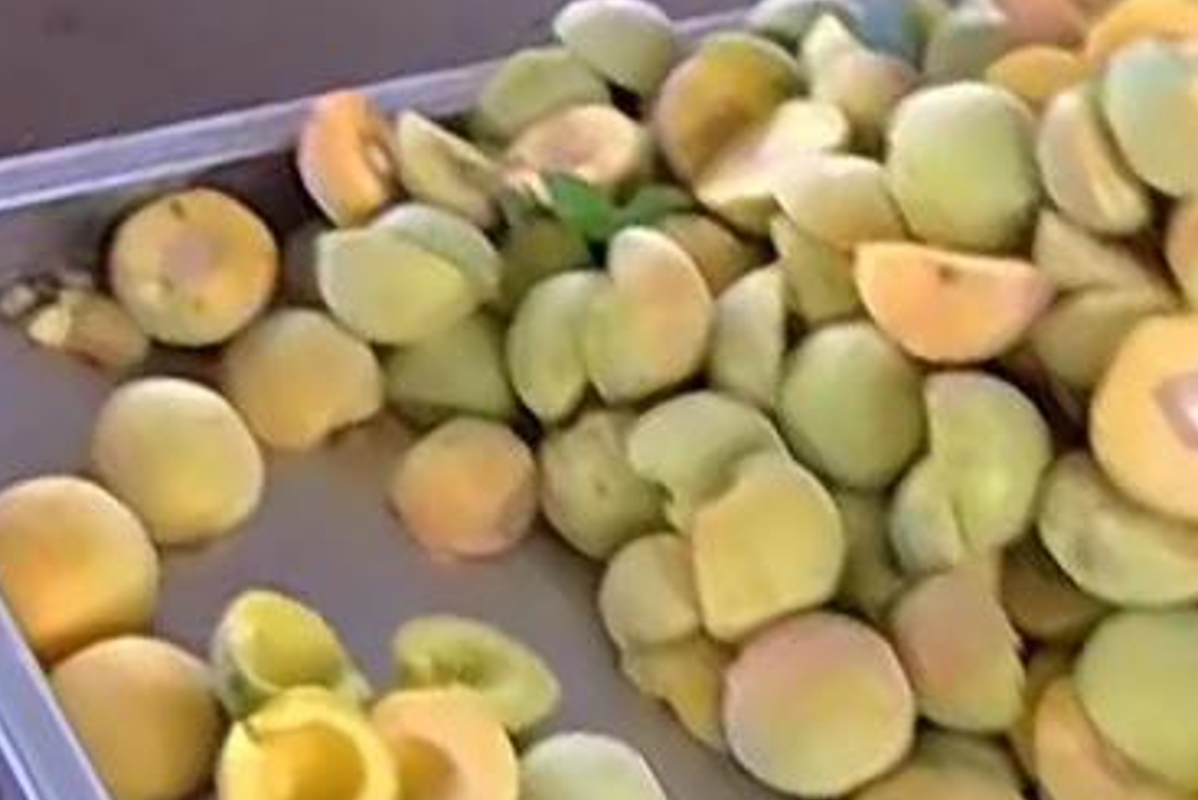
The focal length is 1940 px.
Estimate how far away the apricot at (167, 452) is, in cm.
69.8
